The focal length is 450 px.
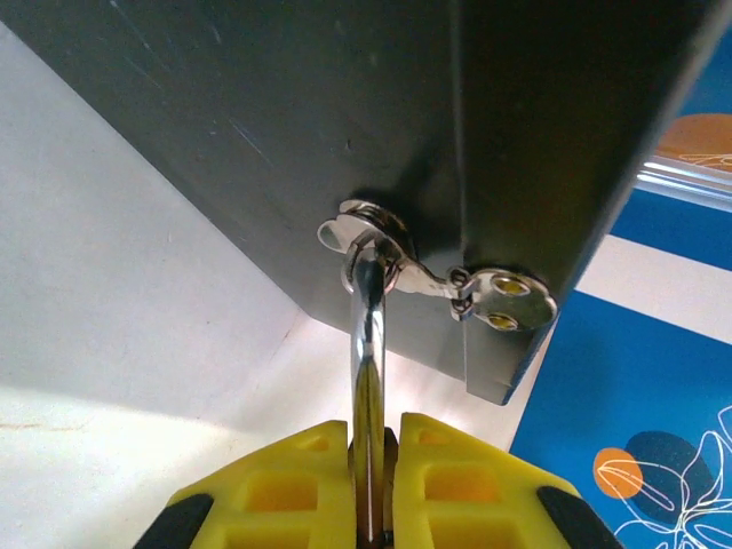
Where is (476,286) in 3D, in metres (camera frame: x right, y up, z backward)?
(0.019, -0.002, -0.077)

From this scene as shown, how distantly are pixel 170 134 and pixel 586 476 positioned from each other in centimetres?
67.2

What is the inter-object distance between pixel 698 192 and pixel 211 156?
0.84m

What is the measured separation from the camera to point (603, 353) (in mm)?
644

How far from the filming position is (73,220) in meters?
0.09

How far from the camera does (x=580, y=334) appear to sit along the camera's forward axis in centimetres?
66.1

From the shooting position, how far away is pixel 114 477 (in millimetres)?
122

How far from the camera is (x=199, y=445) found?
0.15 meters

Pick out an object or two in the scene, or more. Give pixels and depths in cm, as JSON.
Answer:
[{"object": "metal hasp", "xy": [395, 257], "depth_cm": 7.5}]

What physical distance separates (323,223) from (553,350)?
2.150 feet

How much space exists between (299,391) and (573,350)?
55.5cm

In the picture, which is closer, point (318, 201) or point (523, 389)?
point (318, 201)

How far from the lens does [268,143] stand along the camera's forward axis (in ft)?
0.22

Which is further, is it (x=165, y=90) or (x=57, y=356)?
(x=57, y=356)

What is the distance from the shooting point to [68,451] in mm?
105

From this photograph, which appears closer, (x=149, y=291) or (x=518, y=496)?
(x=518, y=496)

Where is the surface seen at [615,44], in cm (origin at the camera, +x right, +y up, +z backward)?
(1.9, 1.8, -3.5)

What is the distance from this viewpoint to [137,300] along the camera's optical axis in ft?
0.35
